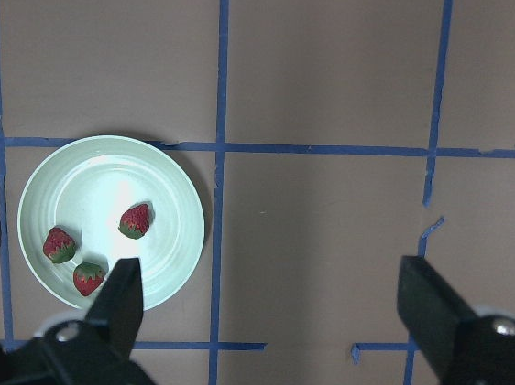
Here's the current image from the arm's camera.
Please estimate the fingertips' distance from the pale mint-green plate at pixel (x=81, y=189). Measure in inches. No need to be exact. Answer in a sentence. Right now, the pale mint-green plate at pixel (x=81, y=189) is 14in from the gripper tips.
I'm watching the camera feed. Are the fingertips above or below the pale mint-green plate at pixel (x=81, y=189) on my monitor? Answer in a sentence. In the photo, the fingertips are below the pale mint-green plate at pixel (x=81, y=189).
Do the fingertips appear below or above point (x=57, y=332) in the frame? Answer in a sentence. In the frame, the fingertips are above point (x=57, y=332).
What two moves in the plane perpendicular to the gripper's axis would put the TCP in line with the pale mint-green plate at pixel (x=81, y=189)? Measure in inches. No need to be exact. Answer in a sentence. To center the pale mint-green plate at pixel (x=81, y=189) on the tool axis, the gripper moves 7in to the left and 2in down.
